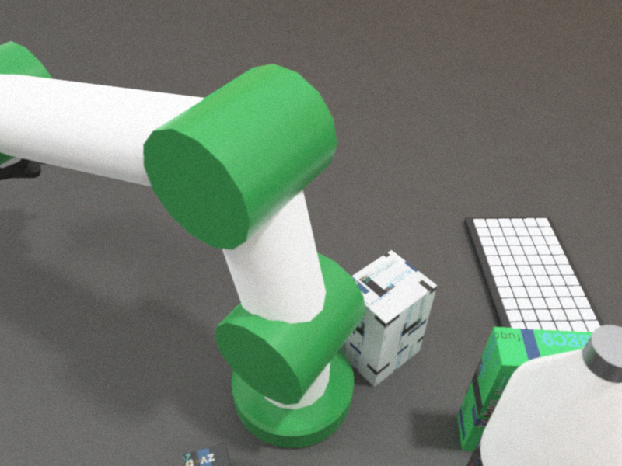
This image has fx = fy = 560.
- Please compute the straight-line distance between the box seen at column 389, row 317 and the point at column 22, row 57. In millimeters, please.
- 454 millimetres
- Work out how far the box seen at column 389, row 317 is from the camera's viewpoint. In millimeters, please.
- 566 millimetres
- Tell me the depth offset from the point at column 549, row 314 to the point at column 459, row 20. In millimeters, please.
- 672 millimetres
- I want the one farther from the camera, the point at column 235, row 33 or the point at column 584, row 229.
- the point at column 235, row 33
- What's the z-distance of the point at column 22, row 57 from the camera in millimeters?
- 559 millimetres
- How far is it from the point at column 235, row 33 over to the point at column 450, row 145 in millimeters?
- 617 millimetres
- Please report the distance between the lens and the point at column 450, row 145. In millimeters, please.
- 997 millimetres
